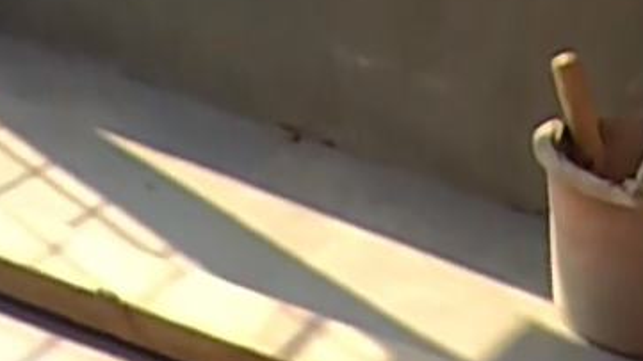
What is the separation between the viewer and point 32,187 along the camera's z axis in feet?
4.291

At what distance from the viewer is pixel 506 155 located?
126.5 centimetres

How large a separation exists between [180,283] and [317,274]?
213 millimetres

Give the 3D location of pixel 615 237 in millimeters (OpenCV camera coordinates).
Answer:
(280, 54, 994)

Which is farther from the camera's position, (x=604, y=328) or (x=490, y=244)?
(x=490, y=244)

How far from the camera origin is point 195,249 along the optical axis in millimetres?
1297

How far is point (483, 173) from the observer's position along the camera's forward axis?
130.1cm

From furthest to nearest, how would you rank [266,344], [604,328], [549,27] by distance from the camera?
[549,27] → [604,328] → [266,344]

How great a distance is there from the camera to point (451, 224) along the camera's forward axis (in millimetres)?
1374

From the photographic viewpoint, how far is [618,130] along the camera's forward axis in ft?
3.722

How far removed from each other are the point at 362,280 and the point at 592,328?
0.264 m

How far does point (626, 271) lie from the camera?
1.021 m

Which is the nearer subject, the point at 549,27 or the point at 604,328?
the point at 604,328

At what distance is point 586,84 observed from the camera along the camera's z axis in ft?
3.580

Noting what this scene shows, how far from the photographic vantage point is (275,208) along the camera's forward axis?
1.319m

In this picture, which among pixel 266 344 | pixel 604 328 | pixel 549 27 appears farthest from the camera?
pixel 549 27

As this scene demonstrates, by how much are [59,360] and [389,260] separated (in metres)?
0.387

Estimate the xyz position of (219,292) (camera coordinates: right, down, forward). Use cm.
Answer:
(-10.0, 11.1, 104.7)

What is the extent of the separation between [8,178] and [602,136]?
0.741m

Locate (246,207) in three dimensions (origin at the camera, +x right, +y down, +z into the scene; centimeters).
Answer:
(-9.1, 3.3, 131.0)

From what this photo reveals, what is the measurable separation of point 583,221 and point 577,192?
4.5cm

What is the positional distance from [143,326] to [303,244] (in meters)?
0.303
